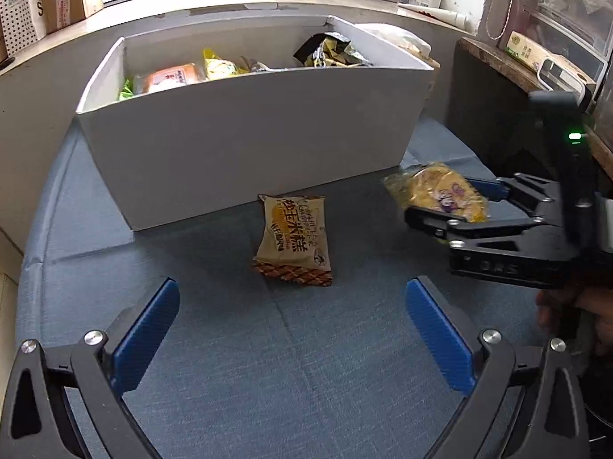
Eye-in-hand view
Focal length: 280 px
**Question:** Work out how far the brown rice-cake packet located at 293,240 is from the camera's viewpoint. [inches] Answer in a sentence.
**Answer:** Along the camera's viewing axis, the brown rice-cake packet located at 293,240 is 7.9 in out.

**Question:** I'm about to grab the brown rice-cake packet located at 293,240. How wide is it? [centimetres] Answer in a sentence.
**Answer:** The span of the brown rice-cake packet located at 293,240 from edge to edge is 5.0 cm.

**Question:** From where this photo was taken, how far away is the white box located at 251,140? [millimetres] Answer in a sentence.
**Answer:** The distance between the lens and the white box located at 251,140 is 192 mm.

